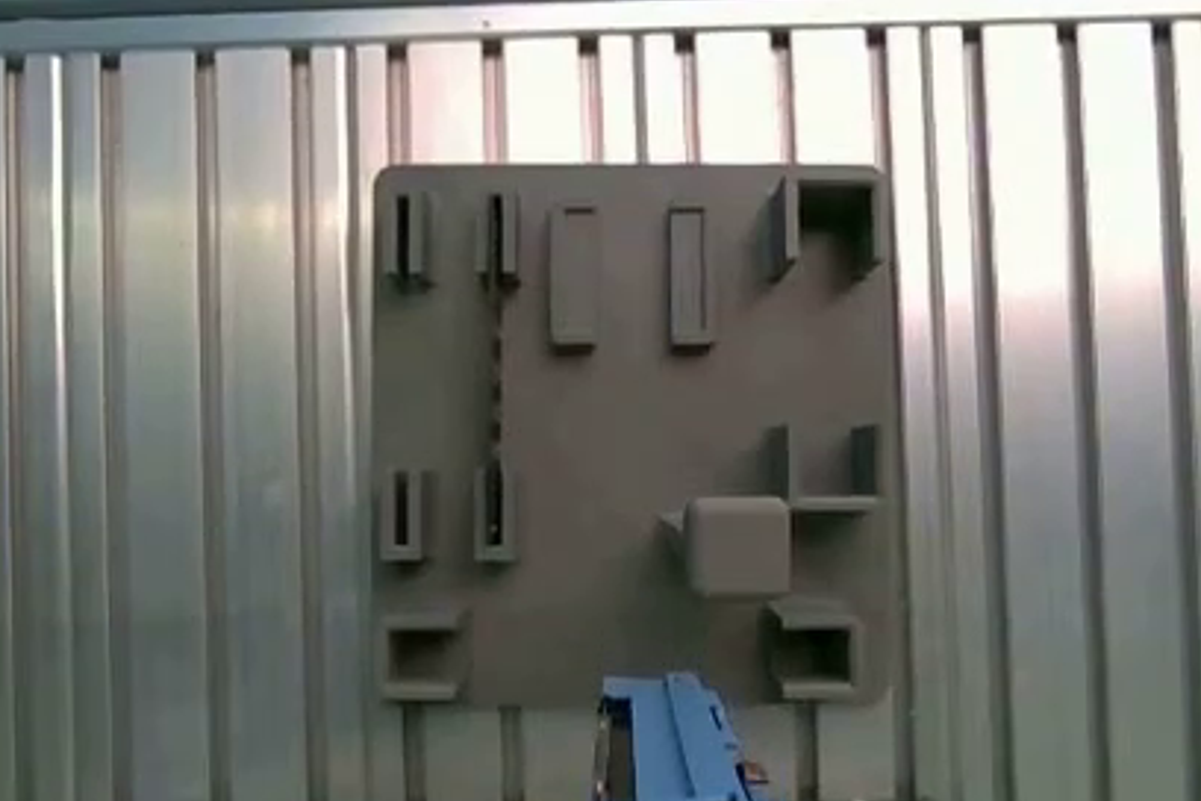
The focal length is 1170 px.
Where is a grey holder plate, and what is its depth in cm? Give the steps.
Position in the image: (637, 463)
Edge pixels: (375, 435), (896, 435)
Size in pixels = 896 - 375 = 521 px
Real size ≈ 20.2 cm
Depth = focal length × real size / size in pixels = 1170 × 20.2 / 521 = 45.4 cm
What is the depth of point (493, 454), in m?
0.454
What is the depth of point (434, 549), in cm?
46.1
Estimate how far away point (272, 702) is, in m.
0.468
